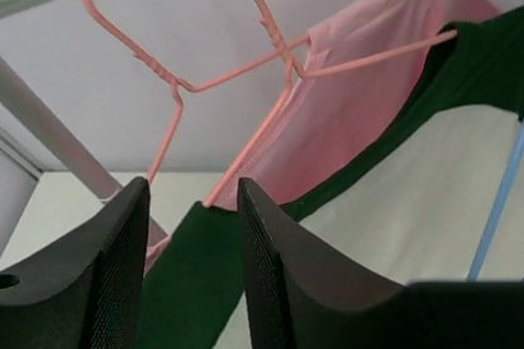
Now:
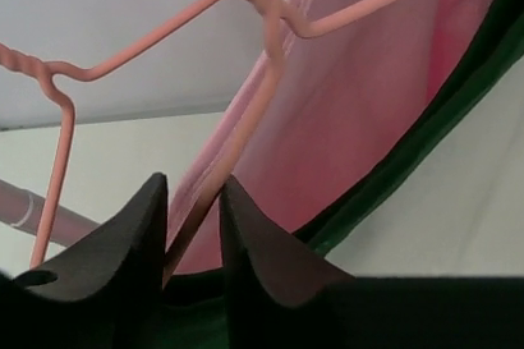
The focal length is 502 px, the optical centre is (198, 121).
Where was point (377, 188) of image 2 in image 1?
[348, 178]
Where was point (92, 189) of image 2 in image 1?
hidden
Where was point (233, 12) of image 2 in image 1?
[265, 87]
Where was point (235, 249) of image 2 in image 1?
on the gripper
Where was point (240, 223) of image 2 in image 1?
on the gripper
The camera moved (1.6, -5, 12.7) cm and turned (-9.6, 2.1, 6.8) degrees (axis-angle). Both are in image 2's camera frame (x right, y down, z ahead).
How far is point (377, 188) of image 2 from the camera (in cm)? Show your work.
Match in image 1: (348, 178)
Lens distortion: small
With the camera's turn undone = (348, 178) rotated by (9.6, -2.1, -6.8) degrees = (329, 77)
Parallax in y = 77 - 188 = -111 px
Pixels from centre = 77 - 121 = -44 px
Depth = (focal length * move down - pixels from centre * move ahead) / parallax = (502 * (-5) - (-44) * 12.7) / (-111) = (-2510 - (-558.8)) / (-111) = -1951.2 / (-111) = 17.6 cm
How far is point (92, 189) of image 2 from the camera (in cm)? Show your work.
Match in image 1: hidden, so can't triangulate
Depth by eye ≈ 76.9 cm
